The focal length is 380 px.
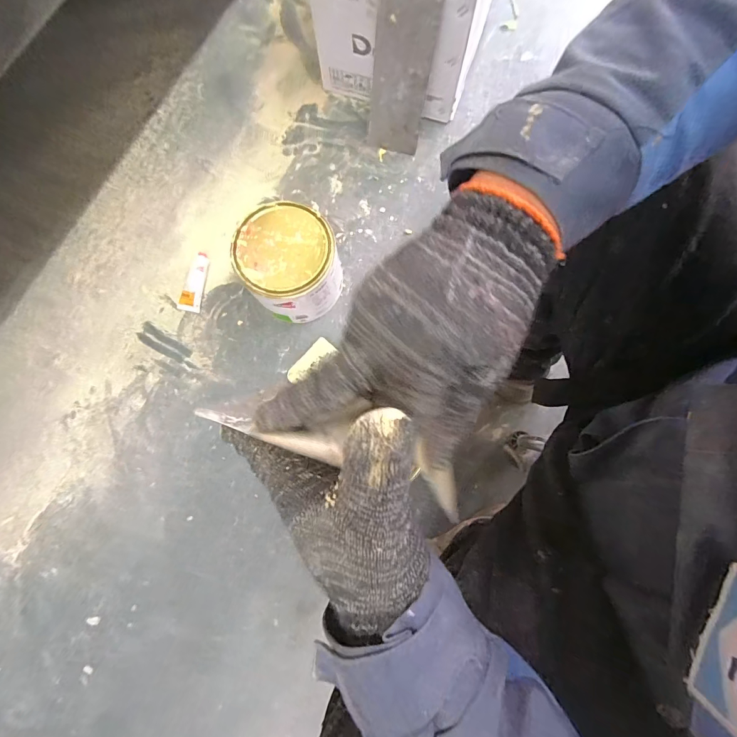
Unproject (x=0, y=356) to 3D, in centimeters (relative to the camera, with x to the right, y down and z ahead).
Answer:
(-68.4, -2.2, 70.9)

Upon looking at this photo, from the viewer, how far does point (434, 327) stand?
0.168 meters

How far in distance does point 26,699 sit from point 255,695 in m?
0.364

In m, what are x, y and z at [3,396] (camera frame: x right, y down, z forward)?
(-0.661, 0.051, 0.691)

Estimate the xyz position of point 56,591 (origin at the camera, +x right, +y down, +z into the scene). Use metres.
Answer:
(-0.520, 0.373, 0.636)

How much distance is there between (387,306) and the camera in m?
0.181

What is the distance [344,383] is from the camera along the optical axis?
0.189m

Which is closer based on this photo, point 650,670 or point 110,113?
point 650,670

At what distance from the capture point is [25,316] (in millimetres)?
725

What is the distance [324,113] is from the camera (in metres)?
0.792

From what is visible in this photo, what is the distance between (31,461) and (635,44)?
0.932 meters

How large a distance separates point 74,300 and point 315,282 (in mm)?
499

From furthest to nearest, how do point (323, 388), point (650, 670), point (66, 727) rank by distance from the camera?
point (66, 727), point (650, 670), point (323, 388)

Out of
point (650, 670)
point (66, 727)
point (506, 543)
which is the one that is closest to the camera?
point (650, 670)

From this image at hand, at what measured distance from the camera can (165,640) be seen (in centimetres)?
62.0

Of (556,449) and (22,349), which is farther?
(22,349)

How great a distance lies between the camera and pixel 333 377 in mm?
191

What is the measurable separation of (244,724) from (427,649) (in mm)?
654

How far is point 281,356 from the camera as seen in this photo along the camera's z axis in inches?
27.37

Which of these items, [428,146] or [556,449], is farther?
[428,146]

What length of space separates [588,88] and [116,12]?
1.104 meters

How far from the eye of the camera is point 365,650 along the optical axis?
0.170 metres

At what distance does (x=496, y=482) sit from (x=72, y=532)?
72.8 centimetres
